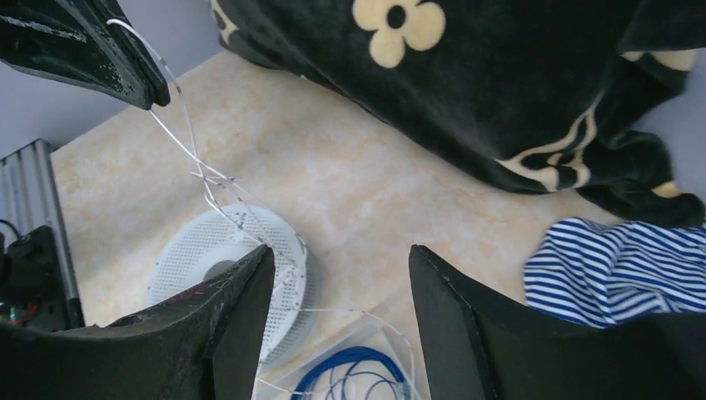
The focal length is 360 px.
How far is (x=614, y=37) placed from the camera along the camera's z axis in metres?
0.31

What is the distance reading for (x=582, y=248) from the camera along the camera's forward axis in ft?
1.27

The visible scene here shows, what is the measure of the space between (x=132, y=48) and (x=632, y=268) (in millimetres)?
462

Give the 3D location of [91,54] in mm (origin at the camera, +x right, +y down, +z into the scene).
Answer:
(-119, -67, 162)

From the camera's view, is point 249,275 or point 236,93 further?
point 236,93

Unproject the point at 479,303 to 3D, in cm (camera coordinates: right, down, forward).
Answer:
(3.0, 2.4, 8.5)

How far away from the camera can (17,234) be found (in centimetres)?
57.8

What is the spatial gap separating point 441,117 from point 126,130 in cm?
56.7

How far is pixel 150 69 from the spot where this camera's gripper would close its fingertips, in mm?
121

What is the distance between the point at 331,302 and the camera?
44.8 centimetres

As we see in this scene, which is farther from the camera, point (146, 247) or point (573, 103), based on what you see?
point (146, 247)

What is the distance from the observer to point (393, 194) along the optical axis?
1.628 ft

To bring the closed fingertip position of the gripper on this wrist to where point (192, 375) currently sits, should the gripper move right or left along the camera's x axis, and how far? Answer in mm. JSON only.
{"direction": "left", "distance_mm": 28}

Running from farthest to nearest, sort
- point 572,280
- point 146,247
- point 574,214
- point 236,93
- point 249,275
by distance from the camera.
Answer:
point 236,93
point 146,247
point 574,214
point 572,280
point 249,275

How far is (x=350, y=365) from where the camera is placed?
40.7 cm

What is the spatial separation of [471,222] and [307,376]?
0.888 ft

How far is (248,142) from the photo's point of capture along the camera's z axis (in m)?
0.58

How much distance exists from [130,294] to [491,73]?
0.54 metres

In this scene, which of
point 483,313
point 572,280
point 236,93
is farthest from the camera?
point 236,93

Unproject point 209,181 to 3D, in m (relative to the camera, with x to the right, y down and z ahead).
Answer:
(-0.226, -0.033, 0.564)

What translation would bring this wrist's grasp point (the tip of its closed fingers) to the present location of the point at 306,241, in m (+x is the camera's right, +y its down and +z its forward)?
(-0.059, 0.032, 0.341)

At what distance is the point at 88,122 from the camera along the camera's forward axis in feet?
2.32

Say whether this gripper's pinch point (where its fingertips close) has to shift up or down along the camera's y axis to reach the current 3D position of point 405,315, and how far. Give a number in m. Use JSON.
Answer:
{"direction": "down", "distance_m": 0.113}

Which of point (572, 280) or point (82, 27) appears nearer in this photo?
point (82, 27)

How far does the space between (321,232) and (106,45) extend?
0.36 meters

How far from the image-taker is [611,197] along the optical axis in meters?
0.42

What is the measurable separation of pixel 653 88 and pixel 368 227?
35.1 centimetres
